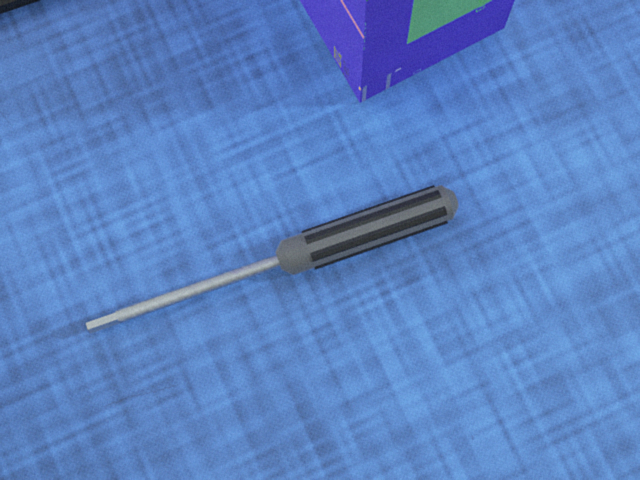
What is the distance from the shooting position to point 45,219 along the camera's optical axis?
0.324m

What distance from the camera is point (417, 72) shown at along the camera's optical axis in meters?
0.331

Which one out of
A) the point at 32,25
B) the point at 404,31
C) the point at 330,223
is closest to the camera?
the point at 404,31

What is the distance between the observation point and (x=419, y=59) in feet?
1.052

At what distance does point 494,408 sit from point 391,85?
0.110 m

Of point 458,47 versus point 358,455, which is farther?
point 458,47

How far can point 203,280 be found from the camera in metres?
0.310

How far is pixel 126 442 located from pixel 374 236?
0.328ft

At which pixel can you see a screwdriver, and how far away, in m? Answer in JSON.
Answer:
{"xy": [316, 247], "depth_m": 0.308}

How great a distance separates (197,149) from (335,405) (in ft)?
0.313

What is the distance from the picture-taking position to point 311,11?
33.0cm

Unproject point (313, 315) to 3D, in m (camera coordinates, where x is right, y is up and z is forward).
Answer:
(-0.002, -0.024, 0.315)

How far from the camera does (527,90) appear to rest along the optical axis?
33.1cm

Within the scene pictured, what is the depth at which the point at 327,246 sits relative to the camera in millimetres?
308

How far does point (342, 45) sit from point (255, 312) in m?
0.089

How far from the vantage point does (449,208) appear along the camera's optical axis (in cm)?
31.1

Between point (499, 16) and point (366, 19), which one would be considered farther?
point (499, 16)

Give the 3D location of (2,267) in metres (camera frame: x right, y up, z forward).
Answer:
(-0.103, -0.009, 0.320)
